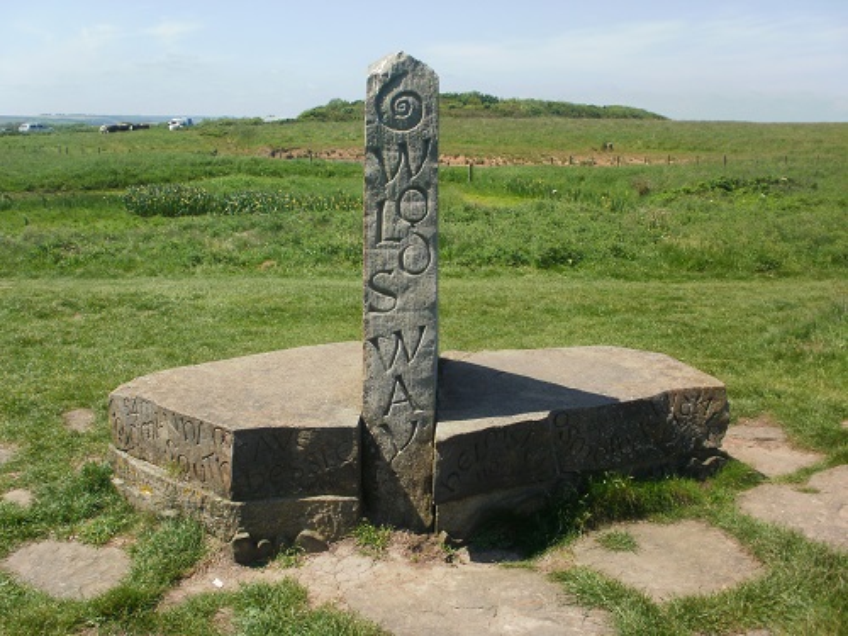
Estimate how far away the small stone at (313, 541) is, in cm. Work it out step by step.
Edges: (294, 542), (328, 542)
Actual size ~ 19.5 cm
Size in the image = 328 - 294 = 34 px
Focal length ~ 880 px
Distance = focal length * actual size / size in the image = 880 * 19.5 / 34 = 504.7 cm
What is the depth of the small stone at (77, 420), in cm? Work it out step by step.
Edges: (63, 416), (95, 416)
Actual size ~ 26.7 cm
Size in the image = 95 - 63 = 32 px
Distance = focal length * actual size / size in the image = 880 * 26.7 / 32 = 734.2 cm
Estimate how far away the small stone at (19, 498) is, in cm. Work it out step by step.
Edges: (3, 494), (31, 503)
Actual size ~ 19.9 cm
Size in the image = sqrt((31 - 3)**2 + (503 - 494)**2) = 29 px
Distance = focal length * actual size / size in the image = 880 * 19.9 / 29 = 603.9 cm
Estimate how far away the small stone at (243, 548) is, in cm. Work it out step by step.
Edges: (243, 532), (243, 565)
Actual size ~ 19.2 cm
Size in the image = 565 - 532 = 33 px
Distance = focal length * actual size / size in the image = 880 * 19.2 / 33 = 512.0 cm
